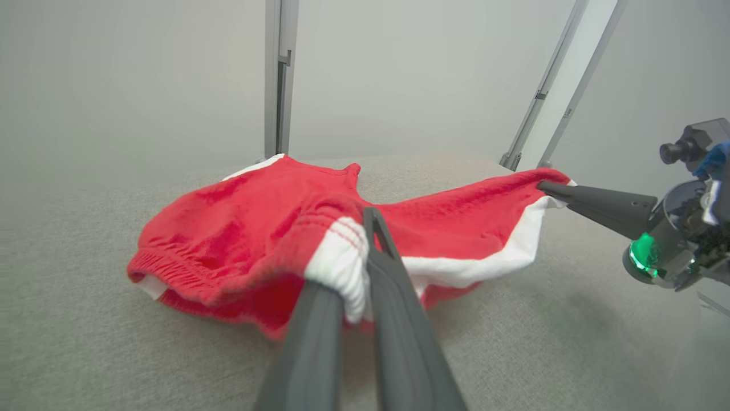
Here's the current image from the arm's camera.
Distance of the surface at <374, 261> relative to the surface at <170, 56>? Estimated: 25.0 inches.
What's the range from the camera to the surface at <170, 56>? 20.1 inches or so.
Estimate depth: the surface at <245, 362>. About 6.9 inches.
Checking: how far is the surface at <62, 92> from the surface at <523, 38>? Looks like 48.2 inches.
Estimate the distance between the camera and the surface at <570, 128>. That's 44.2 inches.
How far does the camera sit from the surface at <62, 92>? The camera is 17.9 inches from the surface at <62, 92>.
